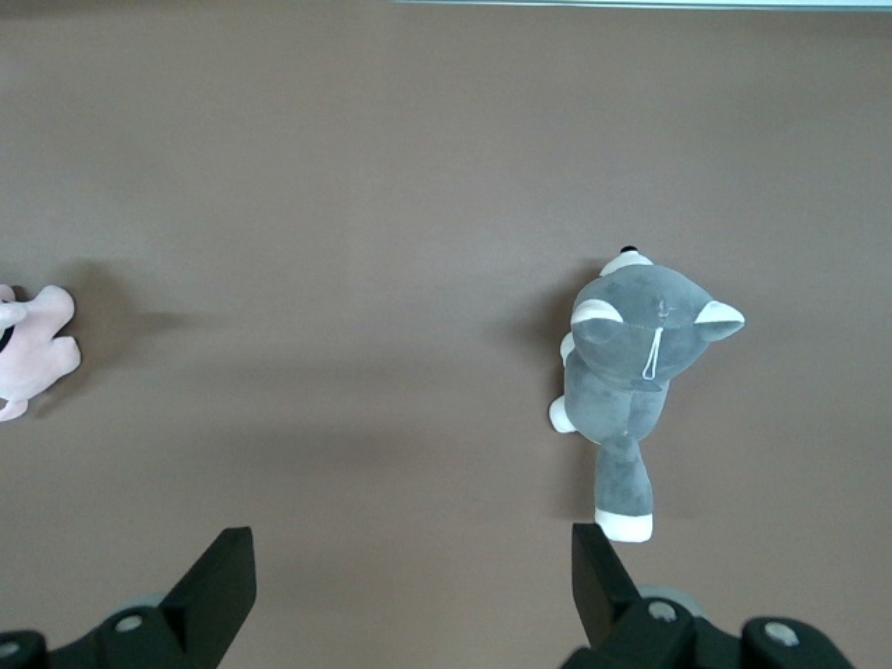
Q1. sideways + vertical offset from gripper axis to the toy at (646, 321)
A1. 172 millimeters right, then 40 millimeters up.

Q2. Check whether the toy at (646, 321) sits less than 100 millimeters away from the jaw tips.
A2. No.

